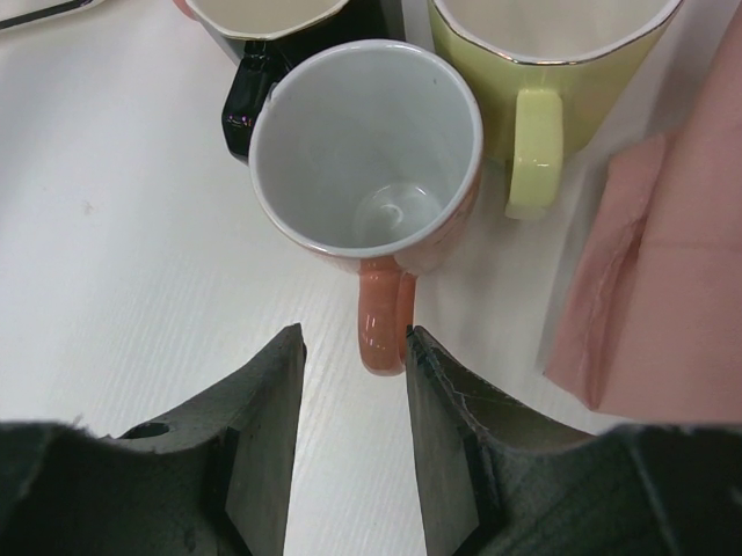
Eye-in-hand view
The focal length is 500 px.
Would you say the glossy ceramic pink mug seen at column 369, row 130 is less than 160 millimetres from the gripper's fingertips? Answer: Yes
